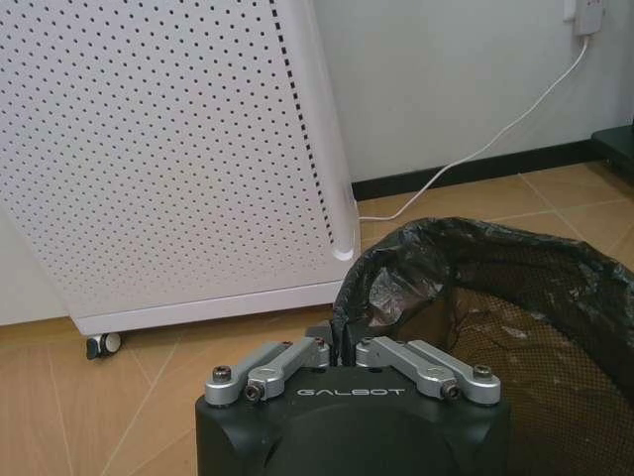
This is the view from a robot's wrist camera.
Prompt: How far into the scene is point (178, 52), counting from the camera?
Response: 48.6 cm

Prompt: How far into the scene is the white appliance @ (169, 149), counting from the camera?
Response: 55.2 cm

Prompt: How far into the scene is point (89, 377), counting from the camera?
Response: 75.0 cm

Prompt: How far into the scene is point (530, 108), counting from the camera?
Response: 97.6 cm

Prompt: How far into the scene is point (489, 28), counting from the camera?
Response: 89.7 cm

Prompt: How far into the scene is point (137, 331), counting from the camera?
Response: 84.0 cm

